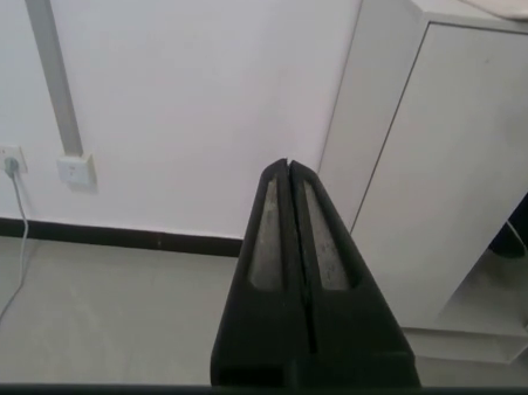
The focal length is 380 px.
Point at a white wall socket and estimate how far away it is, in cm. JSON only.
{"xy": [75, 166], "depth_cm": 74.5}
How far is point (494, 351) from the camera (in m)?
0.848
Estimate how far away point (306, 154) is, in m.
0.750
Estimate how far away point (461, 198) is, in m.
0.508
